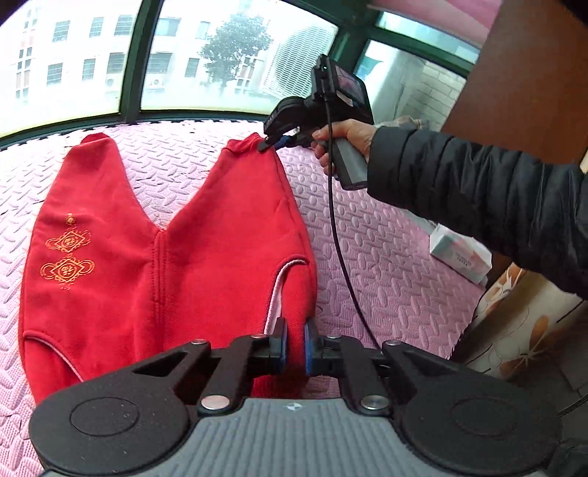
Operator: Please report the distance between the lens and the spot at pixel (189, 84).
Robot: about 22.3 in
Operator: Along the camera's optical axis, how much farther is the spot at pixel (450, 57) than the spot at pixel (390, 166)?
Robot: about 9.0 in
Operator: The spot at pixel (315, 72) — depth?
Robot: about 11.2 in
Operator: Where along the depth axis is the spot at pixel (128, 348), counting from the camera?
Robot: about 6.6 in
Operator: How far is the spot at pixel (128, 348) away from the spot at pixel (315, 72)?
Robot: about 14.0 in
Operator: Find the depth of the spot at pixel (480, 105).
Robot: about 16.4 in
